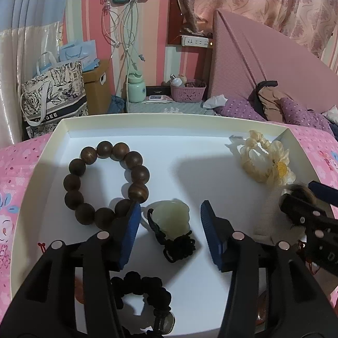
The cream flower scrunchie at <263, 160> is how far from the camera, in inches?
6.5

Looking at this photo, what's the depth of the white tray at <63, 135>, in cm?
17.0

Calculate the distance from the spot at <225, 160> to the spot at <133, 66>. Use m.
0.805

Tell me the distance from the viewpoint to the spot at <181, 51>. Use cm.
71.4

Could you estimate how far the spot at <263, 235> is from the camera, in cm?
12.4

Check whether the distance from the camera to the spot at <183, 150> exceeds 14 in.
nope

